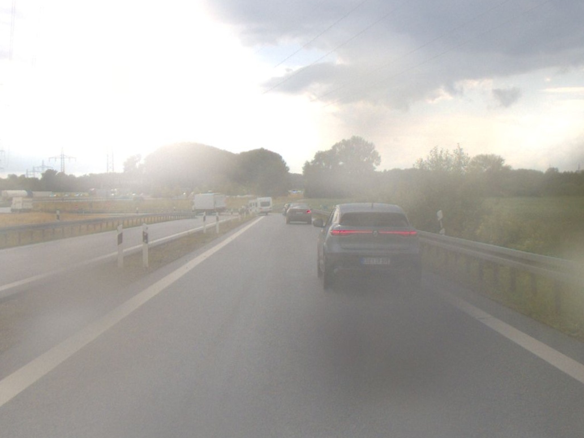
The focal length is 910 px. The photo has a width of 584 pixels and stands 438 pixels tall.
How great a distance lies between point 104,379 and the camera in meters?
8.07

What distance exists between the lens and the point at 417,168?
39112mm

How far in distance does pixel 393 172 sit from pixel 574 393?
8.06 m

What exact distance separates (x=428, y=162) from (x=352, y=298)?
2482 centimetres

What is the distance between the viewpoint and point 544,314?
1268 cm

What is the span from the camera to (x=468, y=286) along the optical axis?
17.1 meters

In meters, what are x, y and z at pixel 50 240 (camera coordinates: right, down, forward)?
(-11.59, 0.98, 44.26)

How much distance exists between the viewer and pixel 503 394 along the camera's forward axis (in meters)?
7.38

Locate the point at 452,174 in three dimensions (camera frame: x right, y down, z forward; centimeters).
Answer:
(683, -181, 3853)

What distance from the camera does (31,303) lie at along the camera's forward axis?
49.5ft

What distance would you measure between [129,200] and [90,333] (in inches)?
479

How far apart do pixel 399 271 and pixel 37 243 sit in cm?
2903

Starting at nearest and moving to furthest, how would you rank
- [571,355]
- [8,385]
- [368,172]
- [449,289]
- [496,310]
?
[8,385] → [571,355] → [496,310] → [368,172] → [449,289]

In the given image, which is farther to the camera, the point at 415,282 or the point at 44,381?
the point at 415,282

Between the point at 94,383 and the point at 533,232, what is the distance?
22.8 m

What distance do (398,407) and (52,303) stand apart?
9228 millimetres

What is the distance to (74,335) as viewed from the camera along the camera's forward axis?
33.9 ft

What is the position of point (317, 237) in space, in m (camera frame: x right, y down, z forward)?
(0.43, 0.30, 15.29)

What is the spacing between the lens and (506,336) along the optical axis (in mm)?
10634

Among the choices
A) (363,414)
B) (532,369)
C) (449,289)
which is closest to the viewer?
(363,414)

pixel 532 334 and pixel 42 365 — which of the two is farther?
pixel 532 334

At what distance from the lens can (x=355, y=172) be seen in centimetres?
1507

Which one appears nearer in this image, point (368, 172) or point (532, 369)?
point (532, 369)
